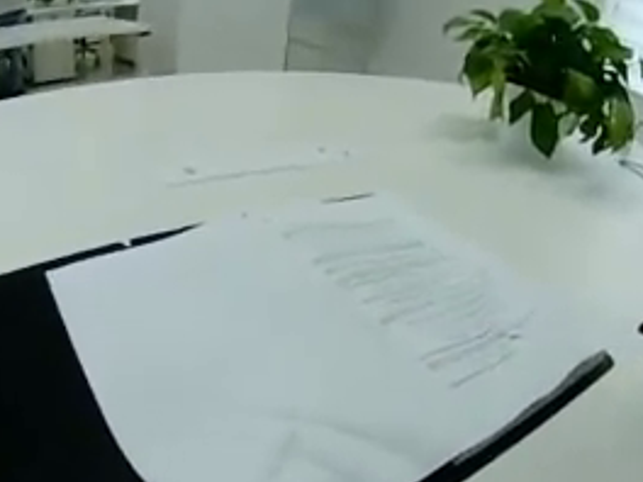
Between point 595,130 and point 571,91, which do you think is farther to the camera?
point 595,130

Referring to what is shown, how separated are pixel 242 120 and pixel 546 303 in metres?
0.553

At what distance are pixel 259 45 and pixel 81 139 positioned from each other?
262.4cm

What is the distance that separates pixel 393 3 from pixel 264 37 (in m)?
0.851

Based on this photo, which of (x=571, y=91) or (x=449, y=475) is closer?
(x=449, y=475)

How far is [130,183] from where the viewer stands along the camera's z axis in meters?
0.547

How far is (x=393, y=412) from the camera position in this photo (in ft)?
0.953

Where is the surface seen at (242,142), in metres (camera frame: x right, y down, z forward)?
(-0.107, -0.141, 0.711)

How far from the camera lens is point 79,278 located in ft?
1.222

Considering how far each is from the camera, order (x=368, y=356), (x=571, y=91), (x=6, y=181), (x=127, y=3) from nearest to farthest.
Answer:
(x=368, y=356) < (x=6, y=181) < (x=571, y=91) < (x=127, y=3)

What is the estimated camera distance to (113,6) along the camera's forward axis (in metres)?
4.591

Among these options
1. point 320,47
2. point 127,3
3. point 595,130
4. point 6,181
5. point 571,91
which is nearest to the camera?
point 6,181

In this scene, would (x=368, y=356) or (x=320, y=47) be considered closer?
(x=368, y=356)

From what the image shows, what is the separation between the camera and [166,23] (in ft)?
8.935

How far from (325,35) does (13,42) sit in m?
2.205

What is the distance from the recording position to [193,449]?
0.820 ft

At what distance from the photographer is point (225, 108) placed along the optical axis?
0.875m

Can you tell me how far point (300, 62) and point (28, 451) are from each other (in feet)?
12.652

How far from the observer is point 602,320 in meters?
0.455

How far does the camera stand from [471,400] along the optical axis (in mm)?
308

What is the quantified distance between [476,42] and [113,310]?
2.966ft

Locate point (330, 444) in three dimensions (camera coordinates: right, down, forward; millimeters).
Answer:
(6, 110, 264)

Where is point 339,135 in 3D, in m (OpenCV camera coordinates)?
(0.031, -0.171, 0.813)
